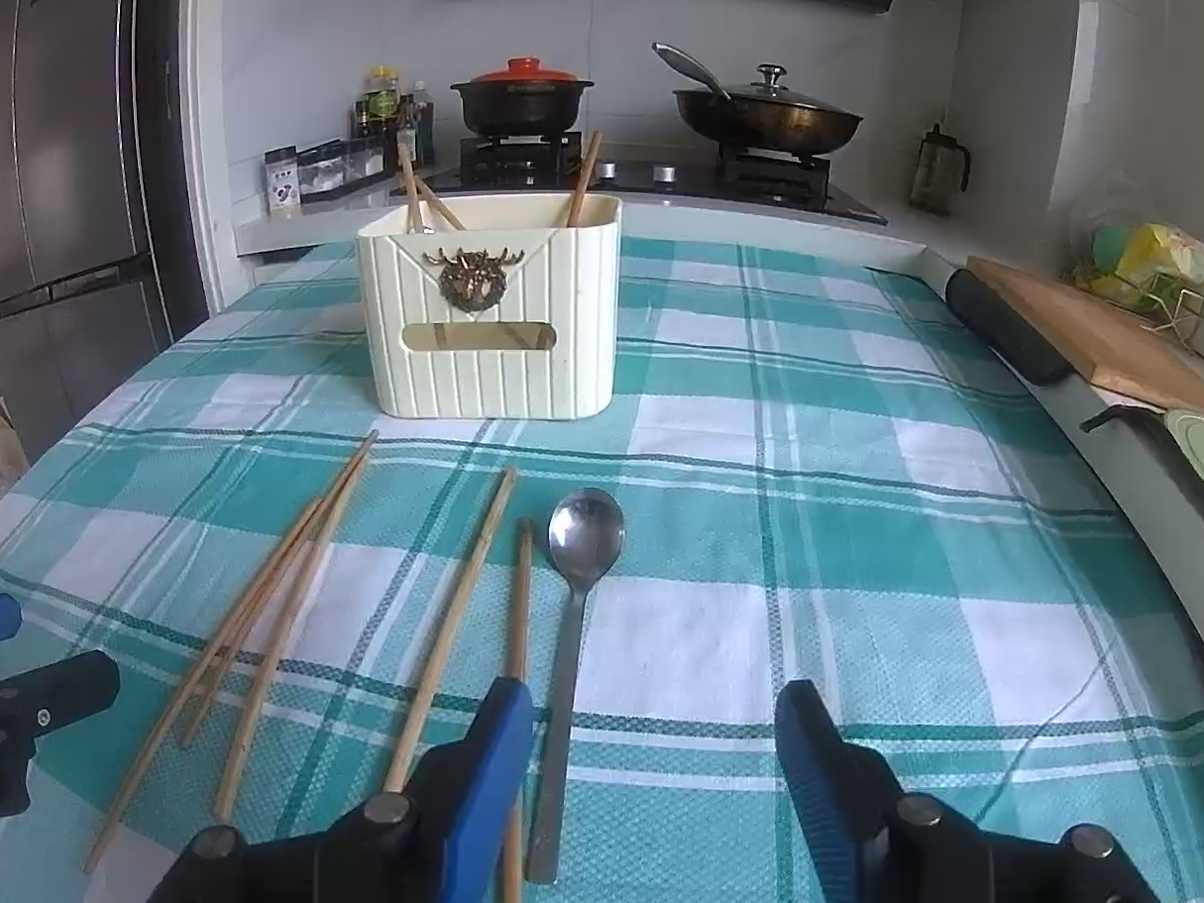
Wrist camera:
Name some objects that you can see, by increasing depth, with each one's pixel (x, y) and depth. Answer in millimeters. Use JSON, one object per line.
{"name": "wooden chopstick", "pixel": [227, 643], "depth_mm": 226}
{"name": "wooden chopstick", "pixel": [441, 645], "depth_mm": 236}
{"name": "wooden chopstick", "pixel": [286, 621], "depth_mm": 237}
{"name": "metal spoon", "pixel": [586, 531], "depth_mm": 278}
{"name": "white plastic basket", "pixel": [512, 313], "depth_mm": 334}
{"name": "black pot", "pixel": [767, 114], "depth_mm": 751}
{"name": "black pot", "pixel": [525, 98], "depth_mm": 801}
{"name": "black gas stove", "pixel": [551, 163], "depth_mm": 874}
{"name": "glass kettle", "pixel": [942, 170], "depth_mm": 973}

